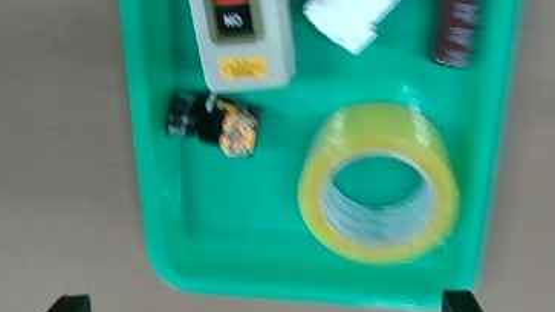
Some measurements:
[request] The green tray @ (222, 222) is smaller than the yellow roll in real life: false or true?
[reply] False
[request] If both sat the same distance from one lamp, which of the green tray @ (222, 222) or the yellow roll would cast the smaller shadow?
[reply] The yellow roll
